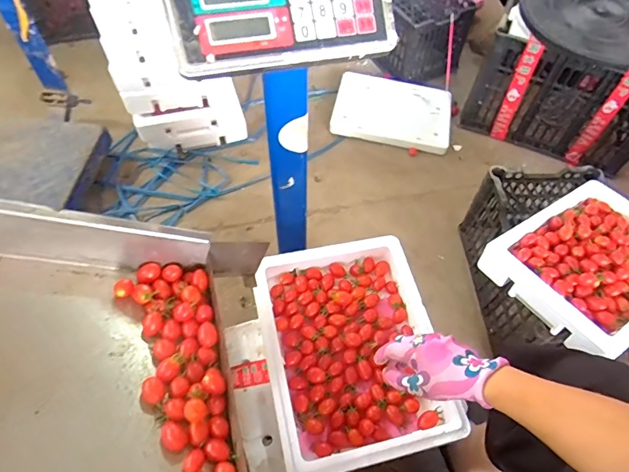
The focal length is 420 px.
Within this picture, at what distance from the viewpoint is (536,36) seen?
1021mm

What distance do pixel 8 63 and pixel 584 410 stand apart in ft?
5.17

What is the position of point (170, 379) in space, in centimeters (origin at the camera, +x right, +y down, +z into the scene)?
(-16.5, 16.7, 48.0)

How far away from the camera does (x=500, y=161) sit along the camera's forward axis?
119.3 cm

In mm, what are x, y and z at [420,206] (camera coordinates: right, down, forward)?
(290, -74, 1142)

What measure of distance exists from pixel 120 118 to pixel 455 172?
3.200 feet

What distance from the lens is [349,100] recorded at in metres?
1.26

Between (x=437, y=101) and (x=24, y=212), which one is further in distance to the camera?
(x=437, y=101)

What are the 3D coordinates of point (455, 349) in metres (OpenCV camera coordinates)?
(0.167, 0.135, 0.479)

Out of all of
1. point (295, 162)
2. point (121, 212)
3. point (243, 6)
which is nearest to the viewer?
point (243, 6)

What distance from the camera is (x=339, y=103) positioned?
4.111 ft

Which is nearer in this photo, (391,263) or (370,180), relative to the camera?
(391,263)

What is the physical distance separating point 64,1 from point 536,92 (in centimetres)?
141.5

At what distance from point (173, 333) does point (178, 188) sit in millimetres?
676

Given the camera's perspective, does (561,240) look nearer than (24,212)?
No

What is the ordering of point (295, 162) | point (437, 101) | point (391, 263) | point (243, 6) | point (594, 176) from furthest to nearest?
point (437, 101) > point (594, 176) > point (391, 263) > point (295, 162) > point (243, 6)

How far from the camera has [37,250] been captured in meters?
0.52

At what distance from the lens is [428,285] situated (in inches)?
41.47

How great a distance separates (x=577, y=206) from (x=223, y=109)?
87.4cm

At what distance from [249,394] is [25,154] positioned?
84.6cm

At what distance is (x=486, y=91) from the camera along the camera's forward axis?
1182 millimetres

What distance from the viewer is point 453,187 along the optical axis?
1.16m

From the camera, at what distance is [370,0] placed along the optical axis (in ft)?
1.58
